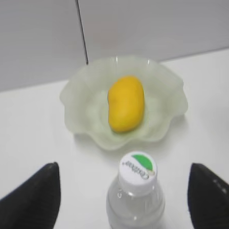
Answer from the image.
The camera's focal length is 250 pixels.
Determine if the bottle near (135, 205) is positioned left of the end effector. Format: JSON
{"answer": false}

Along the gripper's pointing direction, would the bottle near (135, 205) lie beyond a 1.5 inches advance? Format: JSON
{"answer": true}

